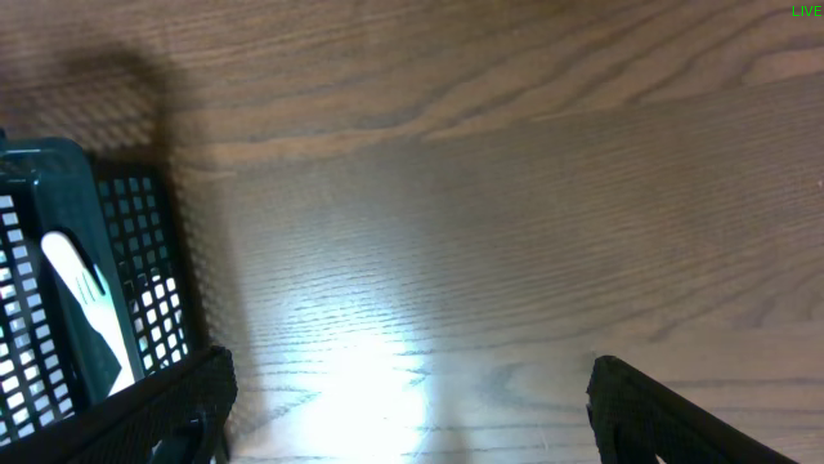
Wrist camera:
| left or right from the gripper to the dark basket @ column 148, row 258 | Left. |
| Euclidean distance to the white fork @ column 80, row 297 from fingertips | 33.0 centimetres. |
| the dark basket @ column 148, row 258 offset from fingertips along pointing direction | 17.1 centimetres. |
